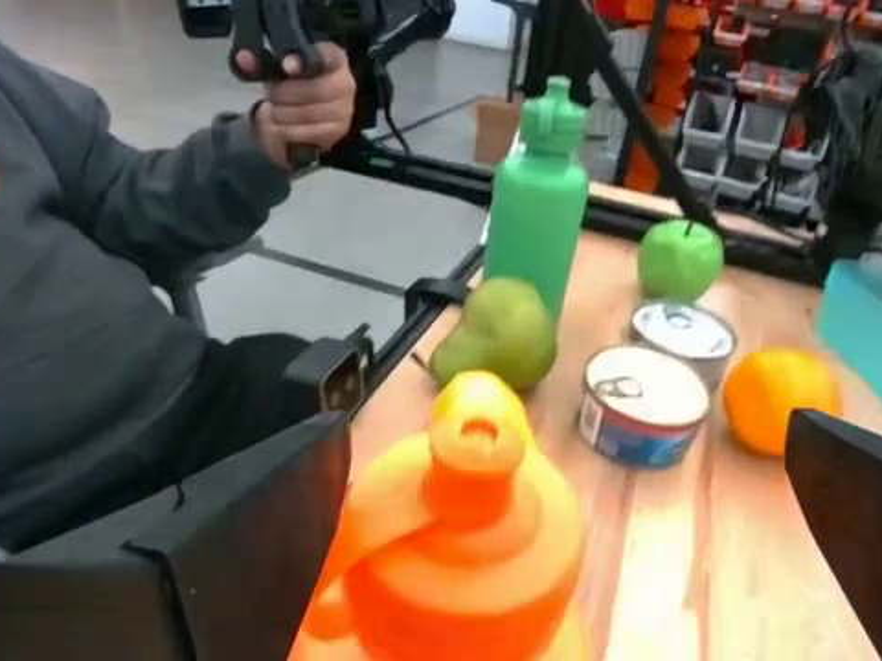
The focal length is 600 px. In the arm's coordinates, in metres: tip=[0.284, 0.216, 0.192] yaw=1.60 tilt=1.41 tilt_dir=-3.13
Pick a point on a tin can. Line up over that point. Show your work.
Tin can: pixel (645, 397)
Where the gripper would land: below the picture
Error right in the picture ≈ 0.091 m
Error up in the picture ≈ 0.224 m
Picture right, in the arm's axes = (cos(yaw), sin(yaw)) = (cos(1.60), sin(1.60)) = (-0.029, 1.000)
Picture up, in the arm's axes = (-sin(yaw), cos(yaw)) = (-1.000, -0.029)
Move = error right × picture right + error up × picture up = 0.091 × (-0.029, 1.000) + 0.224 × (-1.000, -0.029) = (-0.227, 0.085) m
Goal = tip + move = (0.284, 0.216) + (-0.227, 0.085) = (0.057, 0.301) m
Distance to move = √((-0.227)² + 0.085²) = 0.242 m
Lined up already (within 0.02 m)? 0.242 ≥ 0.02, so no
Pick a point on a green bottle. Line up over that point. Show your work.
Green bottle: pixel (539, 182)
Where the gripper would land: below the picture
Error right in the picture ≈ 0.017 m
Error up in the picture ≈ 0.343 m
Picture right, in the arm's axes = (cos(yaw), sin(yaw)) = (cos(1.60), sin(1.60)) = (-0.029, 1.000)
Picture up, in the arm's axes = (-sin(yaw), cos(yaw)) = (-1.000, -0.029)
Move = error right × picture right + error up × picture up = 0.017 × (-0.029, 1.000) + 0.343 × (-1.000, -0.029) = (-0.343, 0.007) m
Goal = tip + move = (0.284, 0.216) + (-0.343, 0.007) = (-0.059, 0.223) m
Distance to move = √((-0.343)² + 0.007²) = 0.343 m
Lined up already (within 0.02 m)? 0.343 ≥ 0.02, so no
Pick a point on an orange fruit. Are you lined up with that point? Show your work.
Orange fruit: pixel (781, 382)
Where the gripper would land: below the picture
Error right in the picture ≈ 0.179 m
Error up in the picture ≈ 0.231 m
Picture right, in the arm's axes = (cos(yaw), sin(yaw)) = (cos(1.60), sin(1.60)) = (-0.029, 1.000)
Picture up, in the arm's axes = (-sin(yaw), cos(yaw)) = (-1.000, -0.029)
Move = error right × picture right + error up × picture up = 0.179 × (-0.029, 1.000) + 0.231 × (-1.000, -0.029) = (-0.236, 0.172) m
Goal = tip + move = (0.284, 0.216) + (-0.236, 0.172) = (0.048, 0.388) m
Distance to move = √((-0.236)² + 0.172²) = 0.292 m
Lined up (within 0.02 m)? 0.292 ≥ 0.02, so no
